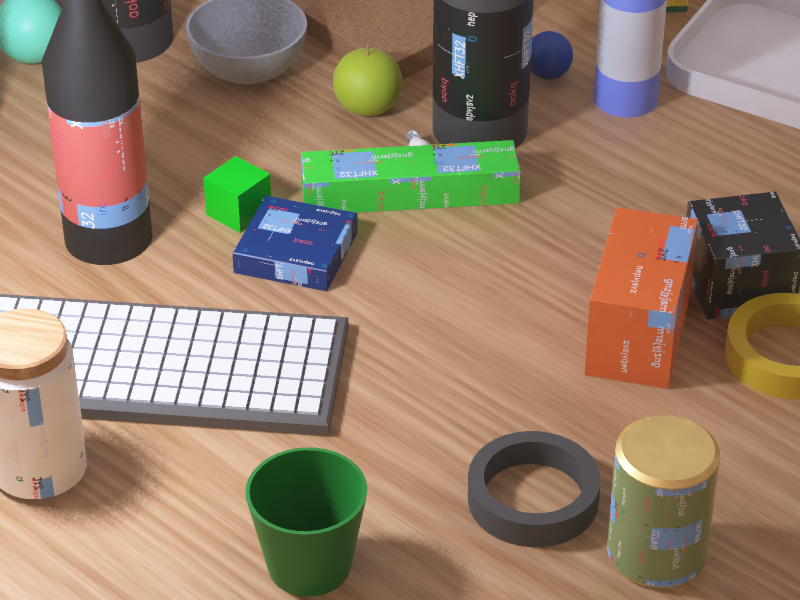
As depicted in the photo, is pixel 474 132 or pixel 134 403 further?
pixel 474 132

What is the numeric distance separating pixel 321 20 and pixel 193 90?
0.481 feet

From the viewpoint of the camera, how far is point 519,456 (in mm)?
1721

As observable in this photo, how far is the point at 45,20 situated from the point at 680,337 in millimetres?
687

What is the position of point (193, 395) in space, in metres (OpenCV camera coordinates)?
(-0.163, 0.075, 1.763)

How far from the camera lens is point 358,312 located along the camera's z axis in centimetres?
186.5

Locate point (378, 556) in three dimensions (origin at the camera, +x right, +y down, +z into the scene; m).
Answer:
(-0.016, 0.190, 1.654)

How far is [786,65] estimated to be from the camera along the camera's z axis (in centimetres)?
213.3

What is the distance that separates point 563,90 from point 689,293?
1.046 feet

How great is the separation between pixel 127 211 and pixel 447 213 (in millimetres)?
283

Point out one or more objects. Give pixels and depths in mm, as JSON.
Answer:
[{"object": "ball", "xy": [27, 28], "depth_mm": 2095}]

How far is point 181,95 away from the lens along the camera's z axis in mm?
2103

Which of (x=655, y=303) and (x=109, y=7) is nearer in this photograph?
(x=655, y=303)

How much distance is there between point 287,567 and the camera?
1.600m

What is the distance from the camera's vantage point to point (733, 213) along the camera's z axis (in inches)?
73.17

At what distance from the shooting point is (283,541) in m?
1.575

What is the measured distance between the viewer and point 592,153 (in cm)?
203.2

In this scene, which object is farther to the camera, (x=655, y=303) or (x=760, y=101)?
(x=760, y=101)
